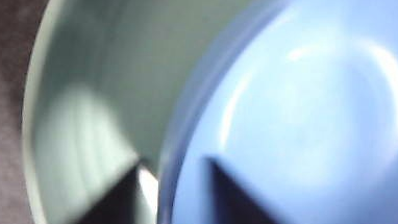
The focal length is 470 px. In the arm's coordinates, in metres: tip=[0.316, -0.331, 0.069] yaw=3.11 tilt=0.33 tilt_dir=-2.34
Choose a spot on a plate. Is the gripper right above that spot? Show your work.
Plate: pixel (147, 13)
Going straight down, the gripper lands at: (155, 132)
Gap right in the picture: about -0.003 m
Gap up in the picture: about 0.040 m
Picture right, in the arm's axes = (cos(yaw), sin(yaw)) = (cos(3.11), sin(3.11)) = (-1.000, 0.032)
Picture up, in the arm's axes = (-sin(yaw), cos(yaw)) = (-0.032, -1.000)
Move = gap right * picture right + gap up * picture up = -0.003 * (-1.000, 0.032) + 0.040 * (-0.032, -1.000) = (0.002, -0.040) m
Goal = tip + move = (0.316, -0.331) + (0.002, -0.040) = (0.318, -0.371) m
Length of the move = sqrt(0.002^2 + (-0.040)^2) = 0.040 m
Lined up (within 0.02 m)? 0.040 >= 0.02, so no
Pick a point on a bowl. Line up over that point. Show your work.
Bowl: pixel (356, 119)
Going straight down, the gripper lands at: (155, 132)
Gap right in the picture: about 0.074 m
Gap up in the picture: about 0.000 m
Picture right, in the arm's axes = (cos(yaw), sin(yaw)) = (cos(3.11), sin(3.11)) = (-1.000, 0.032)
Picture up, in the arm's axes = (-sin(yaw), cos(yaw)) = (-0.032, -1.000)
Move = gap right * picture right + gap up * picture up = 0.074 * (-1.000, 0.032) + 0.000 * (-0.032, -1.000) = (-0.074, 0.002) m
Goal = tip + move = (0.316, -0.331) + (-0.074, 0.002) = (0.242, -0.329) m
Length of the move = sqrt((-0.074)^2 + 0.002^2) = 0.074 m
Already lined up (within 0.02 m)? 0.074 >= 0.02, so no
